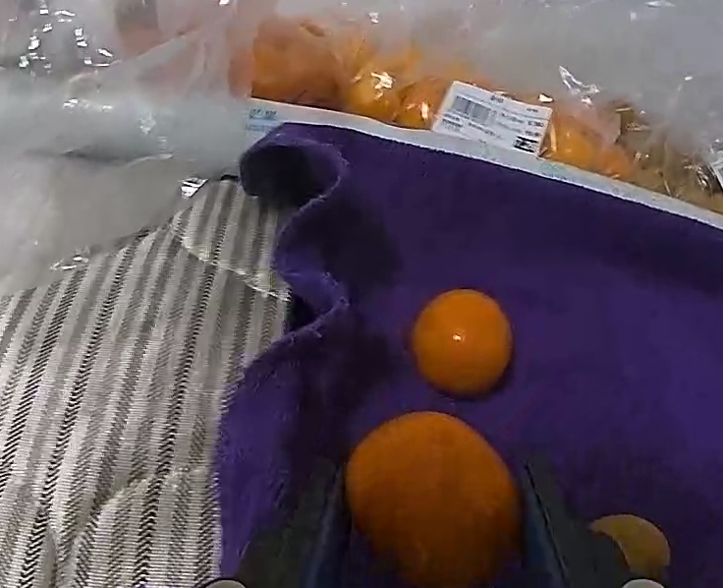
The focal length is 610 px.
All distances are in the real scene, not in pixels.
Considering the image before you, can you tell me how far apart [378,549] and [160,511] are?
0.069m

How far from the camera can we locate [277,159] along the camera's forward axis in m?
0.208

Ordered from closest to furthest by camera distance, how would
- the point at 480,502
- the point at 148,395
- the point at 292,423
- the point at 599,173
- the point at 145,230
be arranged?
the point at 480,502 < the point at 292,423 < the point at 148,395 < the point at 145,230 < the point at 599,173

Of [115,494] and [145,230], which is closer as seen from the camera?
[115,494]

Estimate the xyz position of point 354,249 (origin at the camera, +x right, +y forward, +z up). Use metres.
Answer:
(-0.003, 0.204, 0.015)

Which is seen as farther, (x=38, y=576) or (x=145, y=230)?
(x=145, y=230)

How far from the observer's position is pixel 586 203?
24.7cm

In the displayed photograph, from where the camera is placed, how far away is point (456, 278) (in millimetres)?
231

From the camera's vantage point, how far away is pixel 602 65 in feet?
1.111

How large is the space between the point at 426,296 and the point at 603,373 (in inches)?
2.83

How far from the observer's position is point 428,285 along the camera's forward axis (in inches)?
8.93

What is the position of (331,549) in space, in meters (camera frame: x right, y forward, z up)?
(-0.006, 0.096, -0.043)

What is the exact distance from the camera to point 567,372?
8.06 inches

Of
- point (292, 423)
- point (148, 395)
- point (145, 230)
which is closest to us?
point (292, 423)

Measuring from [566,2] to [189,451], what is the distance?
33.7 cm

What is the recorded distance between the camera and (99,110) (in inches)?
8.65

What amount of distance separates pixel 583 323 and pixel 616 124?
0.526 feet

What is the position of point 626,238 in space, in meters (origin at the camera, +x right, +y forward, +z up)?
(0.117, 0.251, 0.026)

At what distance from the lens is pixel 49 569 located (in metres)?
0.127

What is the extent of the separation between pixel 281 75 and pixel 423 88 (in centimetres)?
7.7

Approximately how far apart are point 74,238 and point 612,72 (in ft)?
1.039

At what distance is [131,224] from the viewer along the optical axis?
0.230 m

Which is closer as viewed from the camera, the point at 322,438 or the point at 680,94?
the point at 322,438
